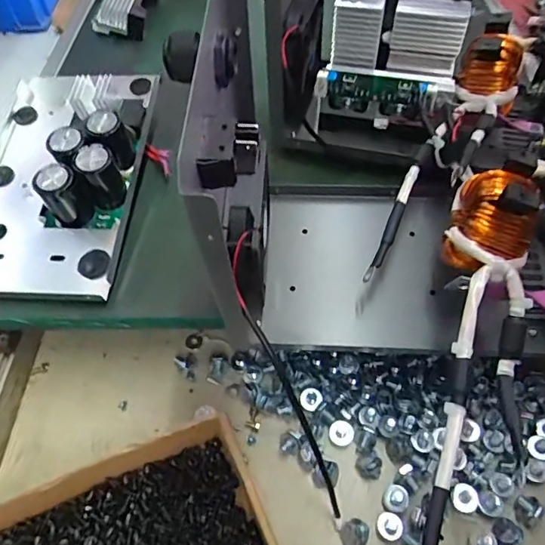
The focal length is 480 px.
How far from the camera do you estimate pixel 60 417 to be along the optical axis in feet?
1.43

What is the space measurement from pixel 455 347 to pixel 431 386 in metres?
0.15

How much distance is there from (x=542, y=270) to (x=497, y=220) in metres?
0.12

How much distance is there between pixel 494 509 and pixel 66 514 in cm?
33.4

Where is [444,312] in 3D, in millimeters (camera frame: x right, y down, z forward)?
(140, 33, 390)

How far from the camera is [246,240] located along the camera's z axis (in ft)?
1.03

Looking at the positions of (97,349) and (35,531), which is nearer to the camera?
(35,531)

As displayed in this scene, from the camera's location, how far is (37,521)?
376 mm

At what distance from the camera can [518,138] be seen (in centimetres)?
44.4

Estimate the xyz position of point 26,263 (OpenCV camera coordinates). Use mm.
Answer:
(-217, -8, 423)

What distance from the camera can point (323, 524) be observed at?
0.39m

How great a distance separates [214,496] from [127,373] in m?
0.15

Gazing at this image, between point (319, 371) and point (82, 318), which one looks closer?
point (82, 318)

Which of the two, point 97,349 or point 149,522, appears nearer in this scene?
point 149,522

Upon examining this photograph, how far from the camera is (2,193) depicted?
0.47 metres

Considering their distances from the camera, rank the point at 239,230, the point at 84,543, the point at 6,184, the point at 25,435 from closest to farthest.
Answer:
the point at 239,230, the point at 84,543, the point at 25,435, the point at 6,184

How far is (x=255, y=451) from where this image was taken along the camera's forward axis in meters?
0.42

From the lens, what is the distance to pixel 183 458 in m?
0.41

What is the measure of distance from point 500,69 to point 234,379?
1.217ft

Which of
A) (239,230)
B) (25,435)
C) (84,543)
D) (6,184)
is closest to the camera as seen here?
(239,230)

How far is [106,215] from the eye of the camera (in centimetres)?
45.6

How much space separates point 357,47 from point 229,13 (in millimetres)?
232

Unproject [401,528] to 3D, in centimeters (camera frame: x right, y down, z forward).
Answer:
(10.0, 19.8, 37.0)
